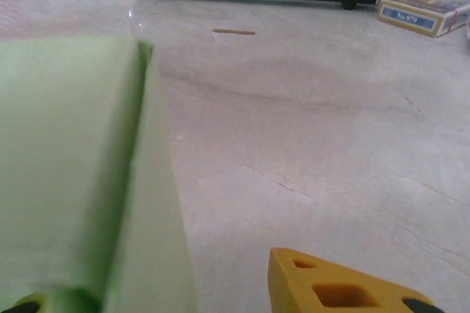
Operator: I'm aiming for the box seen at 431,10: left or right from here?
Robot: right
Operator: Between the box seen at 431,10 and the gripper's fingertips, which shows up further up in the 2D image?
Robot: the box seen at 431,10
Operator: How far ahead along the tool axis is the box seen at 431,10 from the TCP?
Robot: 23.5 cm
